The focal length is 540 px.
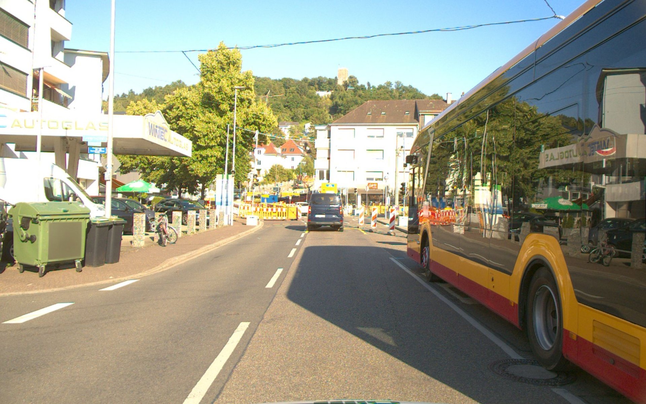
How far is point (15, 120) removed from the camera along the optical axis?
20282 mm

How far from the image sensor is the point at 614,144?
814 cm

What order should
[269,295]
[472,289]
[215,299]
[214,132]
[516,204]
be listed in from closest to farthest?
[516,204]
[472,289]
[215,299]
[269,295]
[214,132]

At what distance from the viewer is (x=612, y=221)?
13.5 feet

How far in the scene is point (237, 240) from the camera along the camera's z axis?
878 inches

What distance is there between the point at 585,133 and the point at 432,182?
340 cm

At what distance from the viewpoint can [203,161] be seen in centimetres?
4390

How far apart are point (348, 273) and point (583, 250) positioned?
752 centimetres

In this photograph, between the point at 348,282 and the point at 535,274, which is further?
the point at 348,282

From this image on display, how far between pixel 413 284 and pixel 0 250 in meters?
8.27

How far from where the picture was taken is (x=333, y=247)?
1900 centimetres

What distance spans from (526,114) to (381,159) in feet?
239

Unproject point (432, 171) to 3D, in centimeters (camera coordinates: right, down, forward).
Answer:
(234, -59, 1219)

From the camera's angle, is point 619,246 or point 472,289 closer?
point 619,246

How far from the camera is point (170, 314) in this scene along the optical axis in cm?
736

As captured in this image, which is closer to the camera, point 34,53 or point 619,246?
point 619,246

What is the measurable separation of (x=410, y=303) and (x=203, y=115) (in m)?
39.6

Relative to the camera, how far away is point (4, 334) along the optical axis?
6155 mm

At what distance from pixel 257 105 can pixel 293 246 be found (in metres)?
28.0

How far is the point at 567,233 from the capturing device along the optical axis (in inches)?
194

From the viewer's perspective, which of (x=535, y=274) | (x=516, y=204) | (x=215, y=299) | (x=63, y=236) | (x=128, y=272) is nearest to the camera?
(x=535, y=274)

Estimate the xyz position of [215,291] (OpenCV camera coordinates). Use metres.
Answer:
(-1.95, 1.53, 9.40)

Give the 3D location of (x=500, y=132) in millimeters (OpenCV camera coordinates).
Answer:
(2120, -771, 6674)
